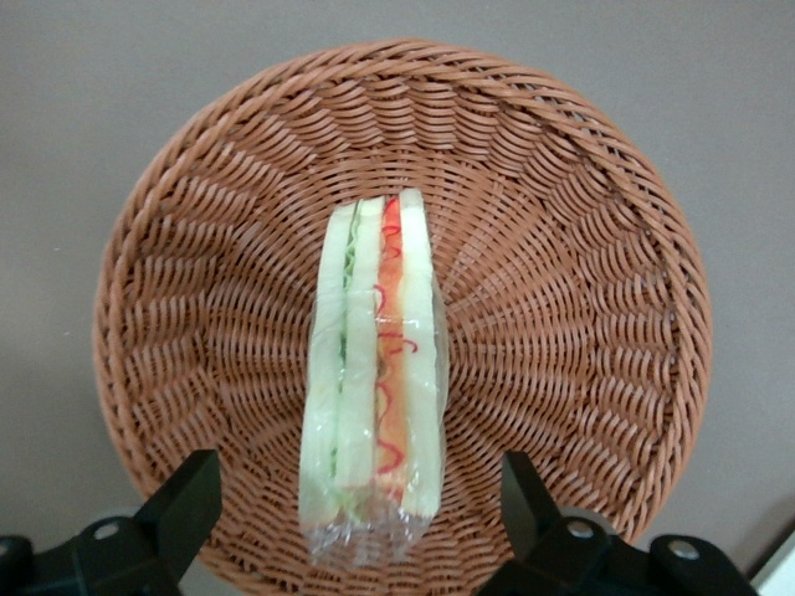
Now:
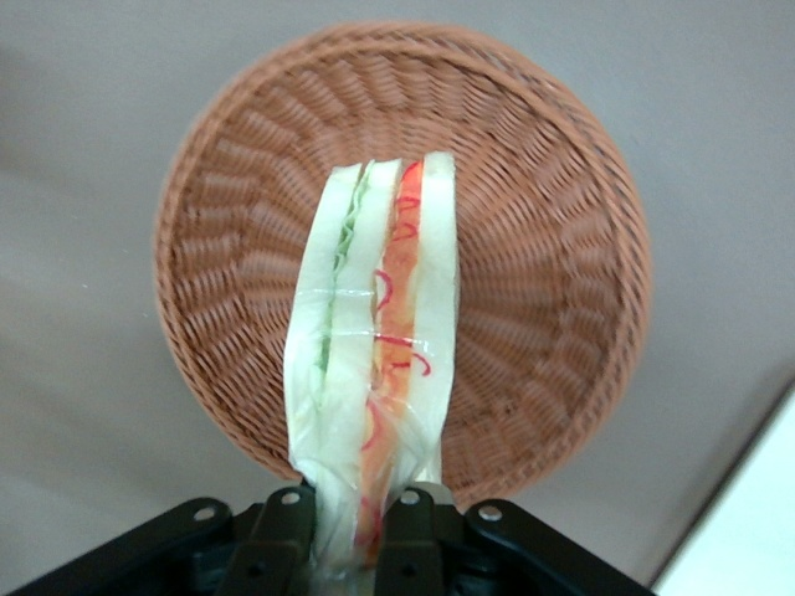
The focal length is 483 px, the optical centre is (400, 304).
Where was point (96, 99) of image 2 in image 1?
[58, 57]
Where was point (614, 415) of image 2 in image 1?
hidden
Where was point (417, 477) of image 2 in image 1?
moved
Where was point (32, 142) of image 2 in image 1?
out of view
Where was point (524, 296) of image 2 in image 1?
[542, 386]
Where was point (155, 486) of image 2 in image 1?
hidden
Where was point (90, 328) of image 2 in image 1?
out of view
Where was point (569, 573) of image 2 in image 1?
on the gripper
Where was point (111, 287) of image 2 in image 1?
[25, 291]
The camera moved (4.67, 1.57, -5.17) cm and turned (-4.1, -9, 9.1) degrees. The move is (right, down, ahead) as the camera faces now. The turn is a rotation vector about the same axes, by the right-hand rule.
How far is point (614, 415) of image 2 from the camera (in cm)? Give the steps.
Match in image 1: hidden, so can't triangulate
Depth by eye ~ 33.6 cm
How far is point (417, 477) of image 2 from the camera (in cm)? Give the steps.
Match in image 1: it moved, so can't triangulate
Depth by eye ~ 12.5 cm
